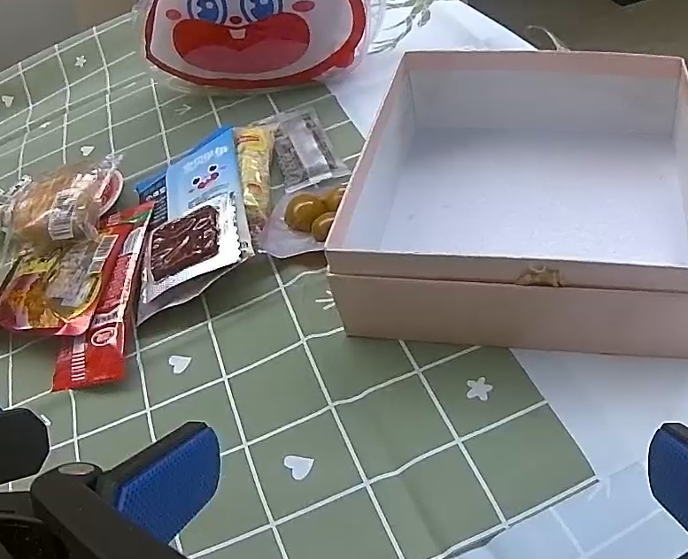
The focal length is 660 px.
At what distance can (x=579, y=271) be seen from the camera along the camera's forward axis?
0.935 feet

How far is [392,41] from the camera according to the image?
0.580m

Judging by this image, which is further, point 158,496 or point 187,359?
point 187,359

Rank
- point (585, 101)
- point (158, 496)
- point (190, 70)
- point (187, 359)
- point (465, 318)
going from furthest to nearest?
point (190, 70), point (585, 101), point (187, 359), point (465, 318), point (158, 496)

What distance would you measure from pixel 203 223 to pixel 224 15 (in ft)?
0.684

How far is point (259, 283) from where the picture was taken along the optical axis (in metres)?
0.408

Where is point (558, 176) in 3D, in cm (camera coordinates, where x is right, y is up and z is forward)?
(13.9, 6.8, 41.3)

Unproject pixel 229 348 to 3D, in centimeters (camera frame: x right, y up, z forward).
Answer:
(-6.7, -4.0, 37.9)

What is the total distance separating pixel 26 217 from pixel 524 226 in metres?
0.350

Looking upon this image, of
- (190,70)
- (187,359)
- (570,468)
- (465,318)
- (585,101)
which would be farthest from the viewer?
(190,70)

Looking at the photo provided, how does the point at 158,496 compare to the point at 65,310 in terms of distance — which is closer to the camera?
the point at 158,496

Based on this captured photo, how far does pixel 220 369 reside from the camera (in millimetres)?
370

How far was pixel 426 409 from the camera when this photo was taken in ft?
1.061

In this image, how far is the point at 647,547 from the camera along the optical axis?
250mm

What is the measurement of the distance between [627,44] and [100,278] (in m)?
1.978

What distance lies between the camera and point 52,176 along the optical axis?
0.468 m

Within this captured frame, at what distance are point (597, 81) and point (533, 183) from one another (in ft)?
0.278

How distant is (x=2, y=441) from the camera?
0.151 metres

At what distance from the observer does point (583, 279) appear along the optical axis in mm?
287

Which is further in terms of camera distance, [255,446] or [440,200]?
[440,200]

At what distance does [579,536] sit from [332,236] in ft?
0.610

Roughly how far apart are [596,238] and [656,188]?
6.3cm

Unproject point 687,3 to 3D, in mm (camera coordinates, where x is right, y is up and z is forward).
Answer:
(1225, 1022, 2016)
